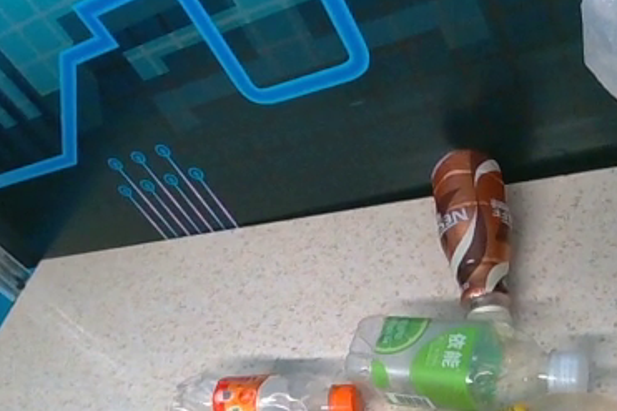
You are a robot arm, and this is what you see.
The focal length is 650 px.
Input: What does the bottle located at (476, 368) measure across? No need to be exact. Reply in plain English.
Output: The span of the bottle located at (476, 368) from edge to edge is 2 inches.
